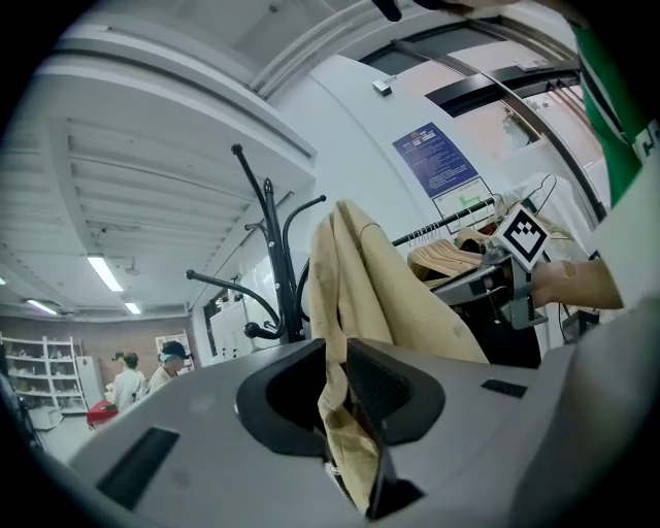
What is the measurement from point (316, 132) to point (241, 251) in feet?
5.23

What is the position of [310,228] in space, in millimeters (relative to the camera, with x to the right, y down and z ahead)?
(-169, -271, 1163)

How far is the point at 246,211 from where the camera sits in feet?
5.12

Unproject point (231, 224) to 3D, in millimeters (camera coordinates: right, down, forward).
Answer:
(-1251, -488, 1690)

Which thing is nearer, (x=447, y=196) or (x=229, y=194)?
(x=447, y=196)

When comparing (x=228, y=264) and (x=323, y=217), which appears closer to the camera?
(x=323, y=217)

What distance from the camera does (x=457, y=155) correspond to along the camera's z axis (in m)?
0.60

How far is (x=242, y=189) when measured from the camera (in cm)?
129.6

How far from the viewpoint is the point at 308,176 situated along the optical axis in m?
1.13

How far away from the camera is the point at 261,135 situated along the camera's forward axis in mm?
774

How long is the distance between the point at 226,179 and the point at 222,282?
4.443 ft

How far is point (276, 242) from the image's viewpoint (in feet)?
1.09

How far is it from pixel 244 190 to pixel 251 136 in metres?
0.74

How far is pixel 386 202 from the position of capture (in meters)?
0.84

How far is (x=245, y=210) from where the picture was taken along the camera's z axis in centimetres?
156.9

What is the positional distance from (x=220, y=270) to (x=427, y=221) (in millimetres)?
2677

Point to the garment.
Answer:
(382, 300)

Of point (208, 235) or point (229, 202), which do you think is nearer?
point (229, 202)
